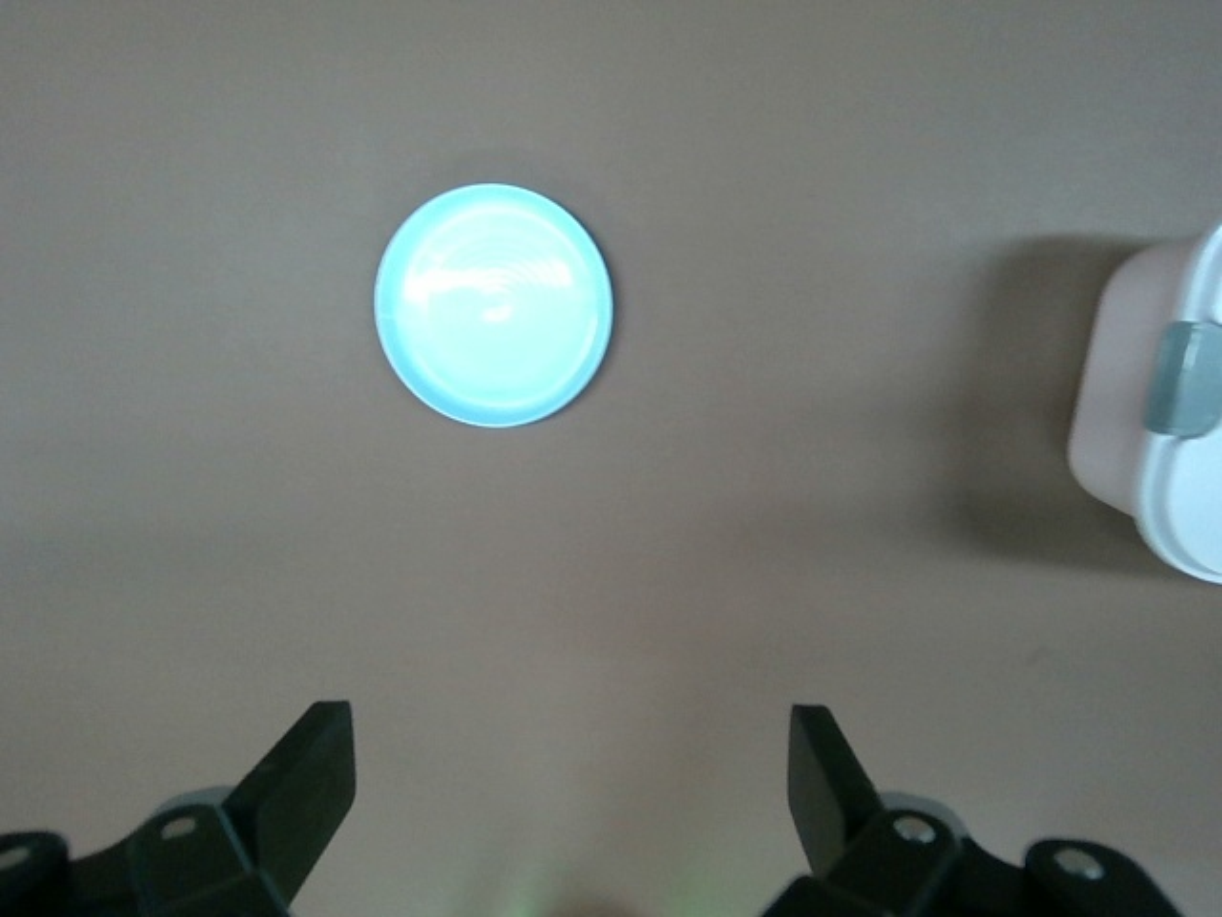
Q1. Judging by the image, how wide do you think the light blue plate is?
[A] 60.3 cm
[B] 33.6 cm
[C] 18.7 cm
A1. [C]

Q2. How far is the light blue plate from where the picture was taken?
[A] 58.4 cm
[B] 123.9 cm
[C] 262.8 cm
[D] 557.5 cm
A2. [A]

